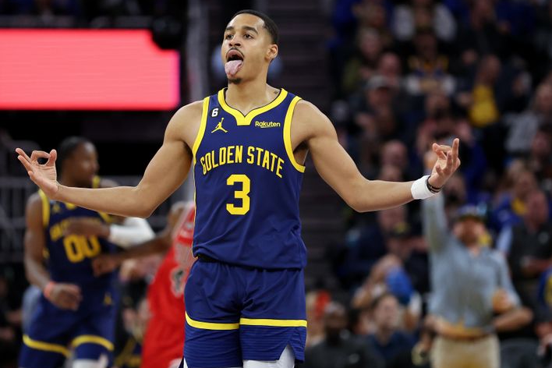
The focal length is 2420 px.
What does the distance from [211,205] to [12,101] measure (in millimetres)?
18637

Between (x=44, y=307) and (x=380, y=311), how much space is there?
7.21 meters

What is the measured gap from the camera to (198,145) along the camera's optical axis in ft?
35.7

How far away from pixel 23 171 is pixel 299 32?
513 centimetres

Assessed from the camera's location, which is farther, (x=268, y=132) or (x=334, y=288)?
(x=334, y=288)

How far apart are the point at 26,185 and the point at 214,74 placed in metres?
4.09

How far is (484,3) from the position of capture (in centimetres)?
3386

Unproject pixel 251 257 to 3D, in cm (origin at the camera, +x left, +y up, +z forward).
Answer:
(11, -32, 1059)

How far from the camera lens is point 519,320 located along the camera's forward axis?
22046 mm

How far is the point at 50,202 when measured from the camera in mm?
16289

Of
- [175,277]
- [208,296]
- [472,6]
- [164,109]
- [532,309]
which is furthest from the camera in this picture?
[472,6]

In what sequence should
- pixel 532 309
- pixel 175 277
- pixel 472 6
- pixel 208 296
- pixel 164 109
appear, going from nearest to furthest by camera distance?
1. pixel 208 296
2. pixel 175 277
3. pixel 532 309
4. pixel 164 109
5. pixel 472 6

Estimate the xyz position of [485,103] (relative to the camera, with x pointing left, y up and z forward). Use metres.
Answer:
(-2.74, 1.06, 31.67)

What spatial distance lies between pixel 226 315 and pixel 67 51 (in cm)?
1899

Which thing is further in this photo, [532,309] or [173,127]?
[532,309]

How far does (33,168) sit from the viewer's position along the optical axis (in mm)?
10962

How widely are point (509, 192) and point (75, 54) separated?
564cm

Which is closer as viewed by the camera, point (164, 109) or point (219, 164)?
point (219, 164)

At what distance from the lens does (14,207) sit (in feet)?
95.5

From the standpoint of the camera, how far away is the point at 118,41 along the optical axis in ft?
96.9

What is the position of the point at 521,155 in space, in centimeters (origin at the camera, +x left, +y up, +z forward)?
(-301, 35, 2964)

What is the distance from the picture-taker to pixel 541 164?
92.5ft

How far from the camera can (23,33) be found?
2953 centimetres
